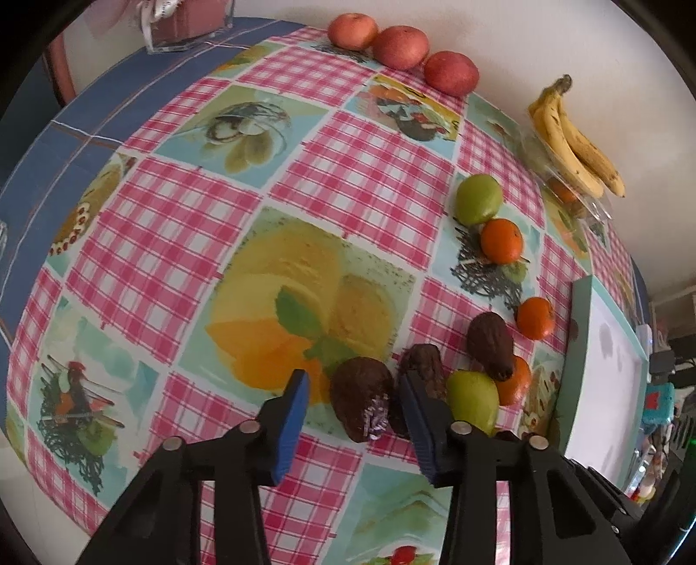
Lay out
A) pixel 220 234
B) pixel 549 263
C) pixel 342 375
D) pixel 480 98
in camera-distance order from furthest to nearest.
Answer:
pixel 480 98 > pixel 549 263 > pixel 220 234 > pixel 342 375

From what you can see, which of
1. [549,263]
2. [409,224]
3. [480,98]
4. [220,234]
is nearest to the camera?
[220,234]

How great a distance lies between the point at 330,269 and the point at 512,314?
0.15 metres

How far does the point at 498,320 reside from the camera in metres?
0.15

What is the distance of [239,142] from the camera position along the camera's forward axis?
168mm

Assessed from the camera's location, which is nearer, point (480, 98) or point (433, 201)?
point (433, 201)

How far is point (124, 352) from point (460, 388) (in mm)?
200

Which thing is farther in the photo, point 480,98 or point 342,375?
point 480,98

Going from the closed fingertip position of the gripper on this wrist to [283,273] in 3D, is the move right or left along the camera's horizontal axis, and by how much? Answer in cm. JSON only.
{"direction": "left", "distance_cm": 4.1}

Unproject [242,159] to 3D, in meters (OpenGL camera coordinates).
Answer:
(-0.082, 0.109, -0.165)

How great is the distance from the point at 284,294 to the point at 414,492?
153 millimetres

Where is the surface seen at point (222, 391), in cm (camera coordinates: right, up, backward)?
(-7.2, -4.7, -13.0)

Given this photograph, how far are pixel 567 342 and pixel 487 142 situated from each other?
247 mm

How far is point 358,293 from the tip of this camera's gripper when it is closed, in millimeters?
54

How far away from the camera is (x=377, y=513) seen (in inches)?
5.16

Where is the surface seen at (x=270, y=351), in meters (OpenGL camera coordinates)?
(-0.046, -0.026, -0.142)

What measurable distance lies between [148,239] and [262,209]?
82mm

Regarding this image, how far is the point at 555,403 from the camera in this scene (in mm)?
190

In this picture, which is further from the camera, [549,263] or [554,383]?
[549,263]

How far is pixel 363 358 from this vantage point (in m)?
0.13

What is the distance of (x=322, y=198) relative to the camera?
0.17m

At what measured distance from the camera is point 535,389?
0.611ft

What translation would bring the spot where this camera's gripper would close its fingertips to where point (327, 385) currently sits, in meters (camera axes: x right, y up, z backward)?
(-0.014, -0.010, -0.016)

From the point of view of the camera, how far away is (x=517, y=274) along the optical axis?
0.21 meters

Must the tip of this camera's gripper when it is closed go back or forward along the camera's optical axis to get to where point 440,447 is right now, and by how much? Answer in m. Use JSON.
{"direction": "back", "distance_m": 0.059}

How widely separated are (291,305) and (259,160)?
0.11 meters

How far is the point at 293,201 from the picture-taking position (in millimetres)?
167
